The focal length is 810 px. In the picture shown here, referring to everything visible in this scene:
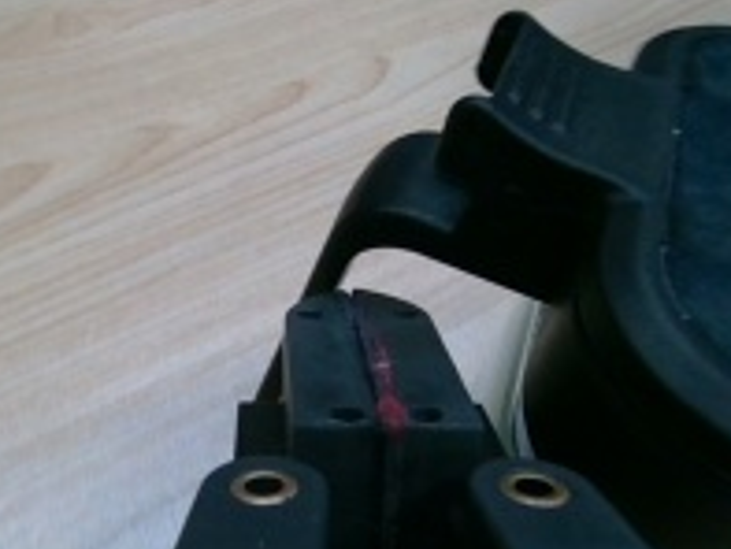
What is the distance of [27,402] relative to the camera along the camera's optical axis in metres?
0.147

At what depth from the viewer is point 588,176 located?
88mm

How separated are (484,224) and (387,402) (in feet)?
0.079

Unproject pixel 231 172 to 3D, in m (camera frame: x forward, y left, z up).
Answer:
(0.207, 0.035, 0.026)

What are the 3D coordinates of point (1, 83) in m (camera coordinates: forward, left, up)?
(0.213, 0.100, 0.052)

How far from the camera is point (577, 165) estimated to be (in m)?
0.088

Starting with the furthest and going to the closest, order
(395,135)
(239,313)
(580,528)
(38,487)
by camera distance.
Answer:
(395,135)
(239,313)
(38,487)
(580,528)

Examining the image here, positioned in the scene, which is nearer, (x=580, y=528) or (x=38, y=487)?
(x=580, y=528)

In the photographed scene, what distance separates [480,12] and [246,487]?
26.0cm

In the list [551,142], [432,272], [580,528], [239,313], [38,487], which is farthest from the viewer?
[432,272]

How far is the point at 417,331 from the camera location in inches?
3.94

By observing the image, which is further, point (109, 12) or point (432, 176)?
point (109, 12)

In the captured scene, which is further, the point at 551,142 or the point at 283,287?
the point at 283,287

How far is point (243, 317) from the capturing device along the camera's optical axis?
174mm

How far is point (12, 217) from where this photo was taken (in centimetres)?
18.0

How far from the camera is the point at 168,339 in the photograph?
0.540 ft

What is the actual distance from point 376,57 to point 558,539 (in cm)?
21.8

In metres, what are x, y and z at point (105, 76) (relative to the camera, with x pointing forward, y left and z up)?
(0.226, 0.075, 0.057)

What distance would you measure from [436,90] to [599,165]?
0.572 feet

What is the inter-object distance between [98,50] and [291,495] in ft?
0.654

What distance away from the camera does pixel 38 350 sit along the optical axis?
0.509 feet

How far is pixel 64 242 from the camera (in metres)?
0.178
